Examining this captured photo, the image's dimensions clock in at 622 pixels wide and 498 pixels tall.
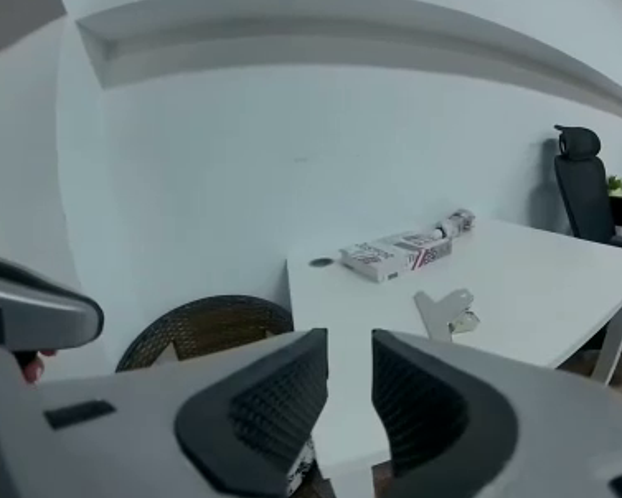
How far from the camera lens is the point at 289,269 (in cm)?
67.5

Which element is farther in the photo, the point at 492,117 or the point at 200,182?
the point at 492,117

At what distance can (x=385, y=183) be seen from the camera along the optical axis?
758 mm

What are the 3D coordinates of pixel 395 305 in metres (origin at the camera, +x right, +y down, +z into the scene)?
(0.147, 0.104, 0.427)

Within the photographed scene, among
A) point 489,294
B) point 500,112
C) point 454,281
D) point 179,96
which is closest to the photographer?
point 489,294

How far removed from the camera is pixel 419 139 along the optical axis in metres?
0.737

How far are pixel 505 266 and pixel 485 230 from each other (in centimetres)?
33.7

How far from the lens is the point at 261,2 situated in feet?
1.591

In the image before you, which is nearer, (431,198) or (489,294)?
(489,294)

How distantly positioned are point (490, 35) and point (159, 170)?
1258 millimetres

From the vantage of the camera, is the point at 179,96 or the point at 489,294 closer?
the point at 489,294

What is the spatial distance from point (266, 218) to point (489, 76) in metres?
1.048

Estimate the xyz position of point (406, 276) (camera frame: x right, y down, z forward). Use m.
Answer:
(0.212, 0.065, 0.533)

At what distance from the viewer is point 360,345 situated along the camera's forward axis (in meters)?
0.345

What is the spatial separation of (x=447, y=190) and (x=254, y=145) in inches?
26.69

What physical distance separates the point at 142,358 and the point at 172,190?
47.9cm

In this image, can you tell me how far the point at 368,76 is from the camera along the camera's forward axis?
66.5 centimetres

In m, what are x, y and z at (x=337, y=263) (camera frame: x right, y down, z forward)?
(0.070, 0.039, 0.673)

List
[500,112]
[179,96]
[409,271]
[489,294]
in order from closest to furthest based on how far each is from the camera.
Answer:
[489,294] → [409,271] → [179,96] → [500,112]

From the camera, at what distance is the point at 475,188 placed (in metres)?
0.814

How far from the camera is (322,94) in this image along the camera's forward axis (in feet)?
2.181

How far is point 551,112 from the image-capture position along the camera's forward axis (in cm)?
79.1

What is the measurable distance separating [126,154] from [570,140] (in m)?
1.709
